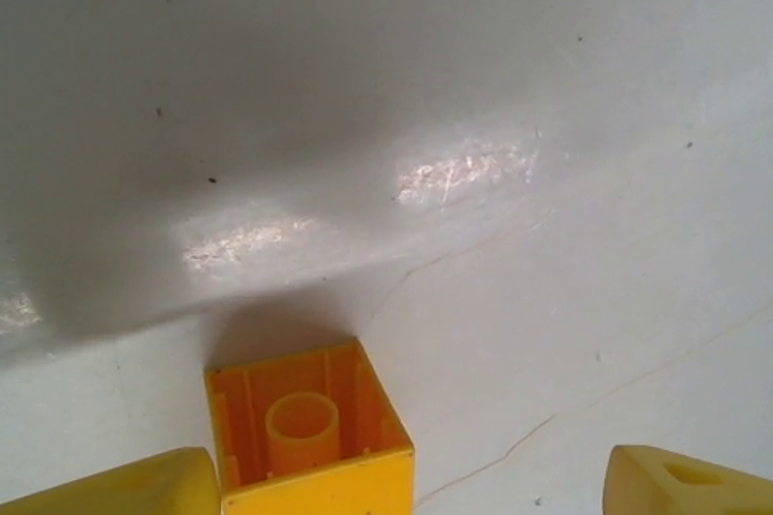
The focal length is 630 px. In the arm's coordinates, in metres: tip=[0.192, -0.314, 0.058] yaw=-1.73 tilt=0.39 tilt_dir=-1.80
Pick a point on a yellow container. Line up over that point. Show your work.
Yellow container: at (312, 442)
Where the gripper would land: (361, 387)
Offset right in the image ≈ -0.012 m
Offset up in the image ≈ -0.004 m
Image right, in the arm's axes = (cos(yaw), sin(yaw)) = (cos(-1.73), sin(-1.73)) = (-0.159, -0.987)
Image up, in the arm's axes = (-sin(yaw), cos(yaw)) = (0.987, -0.159)
Move = offset right × image right + offset up × image up = -0.012 × (-0.159, -0.987) + (-0.004) × (0.987, -0.159) = (-0.002, 0.012) m
New position = tip + move = (0.192, -0.314) + (-0.002, 0.012) = (0.190, -0.302) m
Distance to move = √((-0.002)² + 0.012²) = 0.012 m
Lined up already (within 0.02 m)? 0.012 < 0.02, so yes
